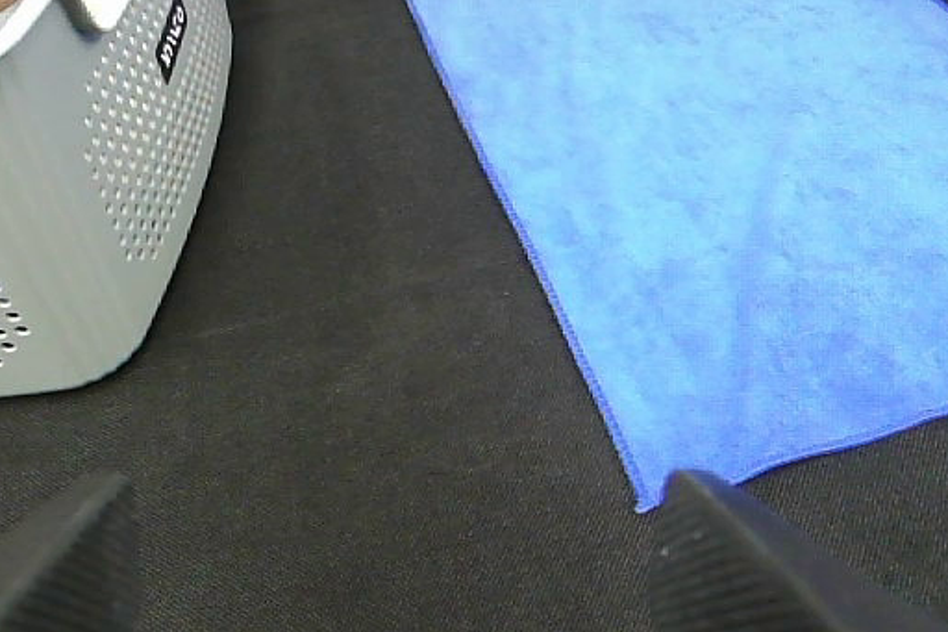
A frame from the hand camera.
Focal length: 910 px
Question: gap between jaw tips and the basket at x=24, y=178? (in centimeters) Answer in JSON.
Answer: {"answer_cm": 28.2}

